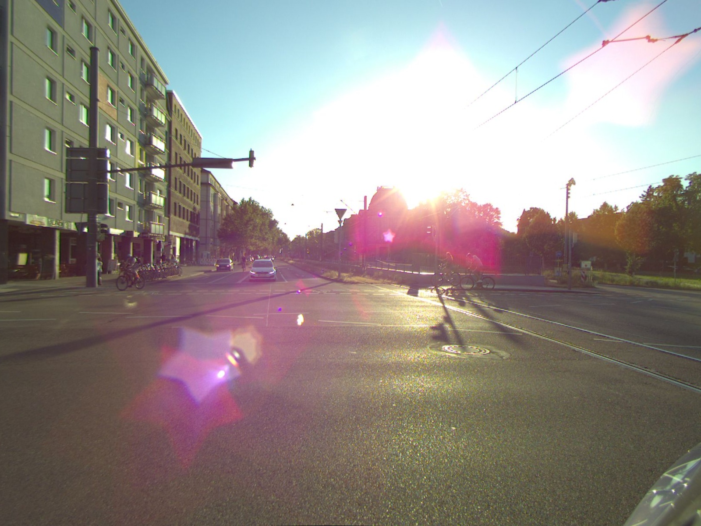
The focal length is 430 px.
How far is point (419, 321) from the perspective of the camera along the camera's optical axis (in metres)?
10.3

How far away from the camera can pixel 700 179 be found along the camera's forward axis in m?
75.8

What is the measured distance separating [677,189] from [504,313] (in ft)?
276

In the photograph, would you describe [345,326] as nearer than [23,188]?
Yes

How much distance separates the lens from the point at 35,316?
972cm

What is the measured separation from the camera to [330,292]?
17.9m

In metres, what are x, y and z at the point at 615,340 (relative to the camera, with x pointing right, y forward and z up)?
(4.90, 8.35, -1.38)

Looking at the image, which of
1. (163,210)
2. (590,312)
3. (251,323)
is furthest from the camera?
(163,210)

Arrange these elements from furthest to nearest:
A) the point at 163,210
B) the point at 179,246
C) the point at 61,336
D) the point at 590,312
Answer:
the point at 179,246, the point at 163,210, the point at 590,312, the point at 61,336

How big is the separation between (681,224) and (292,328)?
295 feet

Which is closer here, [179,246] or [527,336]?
[527,336]

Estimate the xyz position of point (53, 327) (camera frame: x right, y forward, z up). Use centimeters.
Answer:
(-578, 818, -121)

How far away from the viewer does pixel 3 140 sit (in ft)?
66.5

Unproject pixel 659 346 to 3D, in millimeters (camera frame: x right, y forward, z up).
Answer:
(5434, 7978, -1412)

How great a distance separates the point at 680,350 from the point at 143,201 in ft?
141

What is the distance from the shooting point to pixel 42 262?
2520 centimetres

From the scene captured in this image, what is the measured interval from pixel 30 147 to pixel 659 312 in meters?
28.4

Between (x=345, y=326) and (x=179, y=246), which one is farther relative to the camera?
(x=179, y=246)

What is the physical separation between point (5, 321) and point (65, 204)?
592 inches

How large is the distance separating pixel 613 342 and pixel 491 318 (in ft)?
10.7

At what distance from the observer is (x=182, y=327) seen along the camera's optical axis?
8517 mm

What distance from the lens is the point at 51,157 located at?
24382mm

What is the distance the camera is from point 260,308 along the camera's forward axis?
11829 millimetres
